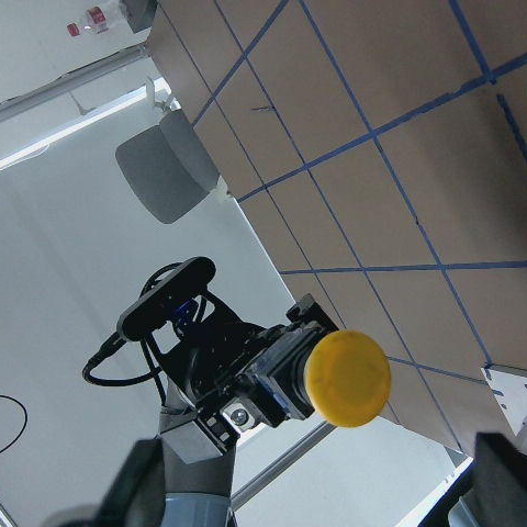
**Is the breadth of the yellow cap seen at column 348, row 373 smaller than 2 centimeters? True or false?**
False

**How far does the camera sit from the yellow cap seen at column 348, row 373? Measure in centimeters.**
21.8 centimeters

